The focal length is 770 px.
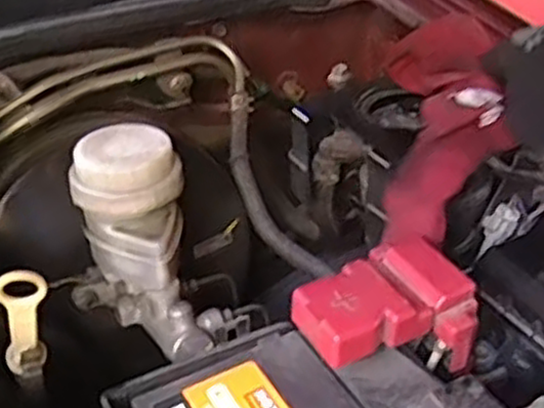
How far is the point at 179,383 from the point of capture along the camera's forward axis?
0.442 m

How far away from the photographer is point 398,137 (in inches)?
22.35

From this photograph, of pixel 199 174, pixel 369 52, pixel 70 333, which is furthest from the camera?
pixel 369 52

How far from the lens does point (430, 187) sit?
49.0cm

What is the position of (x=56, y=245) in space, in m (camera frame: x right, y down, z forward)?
(-0.191, 0.037, 0.676)

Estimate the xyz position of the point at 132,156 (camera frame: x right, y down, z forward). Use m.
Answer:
(-0.099, -0.034, 0.544)

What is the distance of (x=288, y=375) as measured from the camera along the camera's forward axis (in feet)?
1.447

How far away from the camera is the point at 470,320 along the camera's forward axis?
449mm

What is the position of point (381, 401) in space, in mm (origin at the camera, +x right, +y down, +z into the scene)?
(60, 108, 426)

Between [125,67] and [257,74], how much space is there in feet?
0.456

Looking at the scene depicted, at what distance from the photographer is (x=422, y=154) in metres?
0.484

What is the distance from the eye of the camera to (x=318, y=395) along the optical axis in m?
0.429

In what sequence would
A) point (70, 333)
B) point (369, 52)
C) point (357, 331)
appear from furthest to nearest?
point (369, 52) → point (70, 333) → point (357, 331)

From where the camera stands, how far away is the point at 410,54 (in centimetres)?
55.3

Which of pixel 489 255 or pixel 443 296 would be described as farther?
pixel 489 255

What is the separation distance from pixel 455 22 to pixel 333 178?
0.150 m

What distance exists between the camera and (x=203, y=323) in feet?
1.810

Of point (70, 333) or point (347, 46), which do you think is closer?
point (70, 333)

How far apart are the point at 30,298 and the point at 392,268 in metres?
0.222

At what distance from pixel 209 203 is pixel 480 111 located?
0.976 feet

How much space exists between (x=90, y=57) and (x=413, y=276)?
32.0 cm

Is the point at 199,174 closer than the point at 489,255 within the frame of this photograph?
No

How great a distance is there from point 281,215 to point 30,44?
27.2cm
